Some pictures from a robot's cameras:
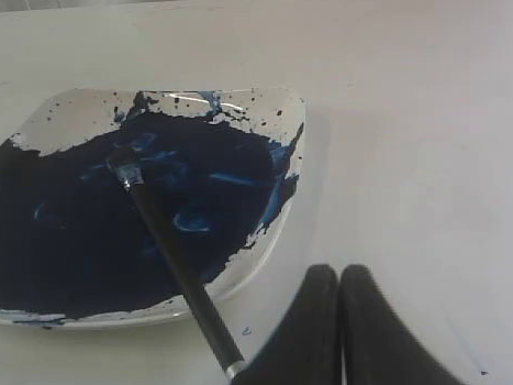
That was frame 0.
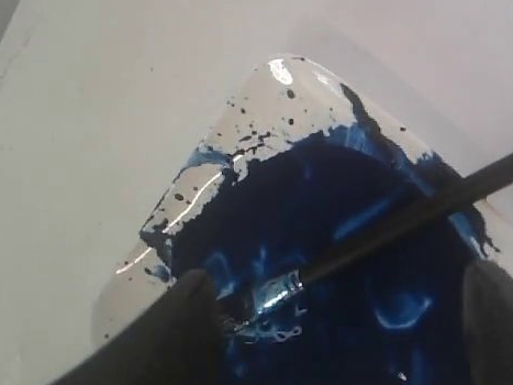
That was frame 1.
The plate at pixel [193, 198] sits 23 cm from the gripper's fingertips.
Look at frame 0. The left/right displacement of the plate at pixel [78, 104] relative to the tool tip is 21 cm left.
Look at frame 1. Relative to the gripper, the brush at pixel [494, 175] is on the right.
